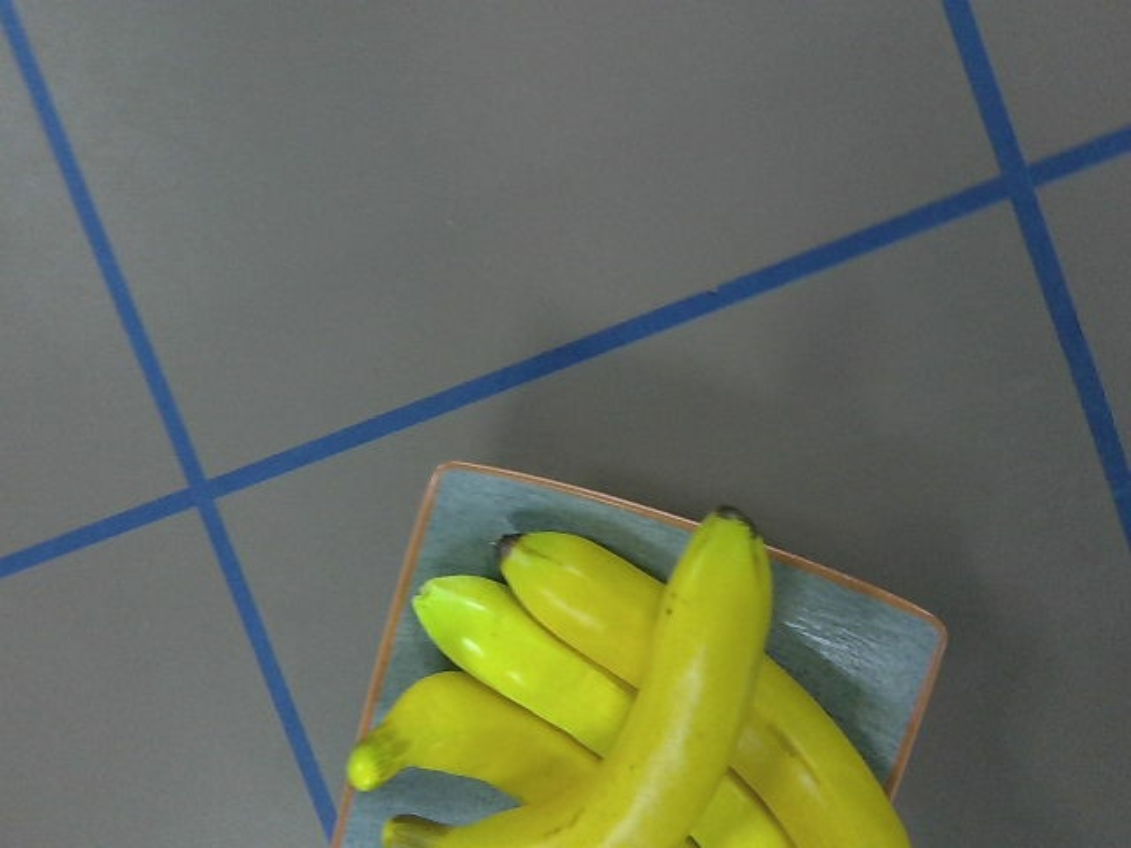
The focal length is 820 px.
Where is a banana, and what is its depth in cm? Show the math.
Location: (449, 725)
Opposite edges: (374, 728), (577, 742)
Size in pixels = sqrt((577 - 374)**2 + (742 - 728)**2) = 203 px
True size ~ 7.8 cm
Depth = focal length * true size / size in pixels = 820 * 7.8 / 203 = 31.5 cm
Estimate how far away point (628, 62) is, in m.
0.341
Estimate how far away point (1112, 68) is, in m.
0.312
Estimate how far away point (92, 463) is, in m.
0.406
